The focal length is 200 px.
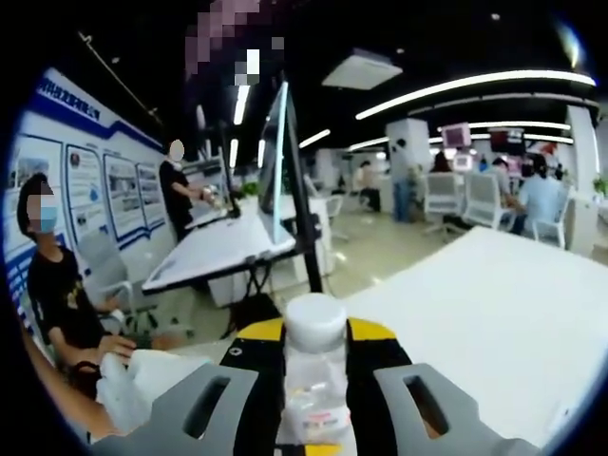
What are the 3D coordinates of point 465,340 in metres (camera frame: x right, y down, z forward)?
(0.223, 0.161, 0.201)

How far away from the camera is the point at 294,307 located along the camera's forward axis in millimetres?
102

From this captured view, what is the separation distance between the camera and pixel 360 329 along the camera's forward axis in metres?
0.094

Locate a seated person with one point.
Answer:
(57, 285)

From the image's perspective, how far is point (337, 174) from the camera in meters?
4.760

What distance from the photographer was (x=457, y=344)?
0.201 meters

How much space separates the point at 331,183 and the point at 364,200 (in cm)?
97.3

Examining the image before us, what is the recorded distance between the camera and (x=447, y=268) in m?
0.398

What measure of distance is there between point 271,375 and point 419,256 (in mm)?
2356

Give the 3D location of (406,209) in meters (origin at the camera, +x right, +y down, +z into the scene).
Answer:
(1.610, -0.377, 3.240)

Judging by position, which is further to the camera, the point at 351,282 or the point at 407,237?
the point at 407,237

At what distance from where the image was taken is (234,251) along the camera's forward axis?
307mm

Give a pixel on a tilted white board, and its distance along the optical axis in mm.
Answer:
(228, 247), 331 mm

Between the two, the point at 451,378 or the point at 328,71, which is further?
the point at 328,71

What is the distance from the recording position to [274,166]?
0.276 meters

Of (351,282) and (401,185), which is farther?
(401,185)

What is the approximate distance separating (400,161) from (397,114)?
1.981 metres

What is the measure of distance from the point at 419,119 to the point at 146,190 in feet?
20.049

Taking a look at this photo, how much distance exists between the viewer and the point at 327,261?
79.32 inches
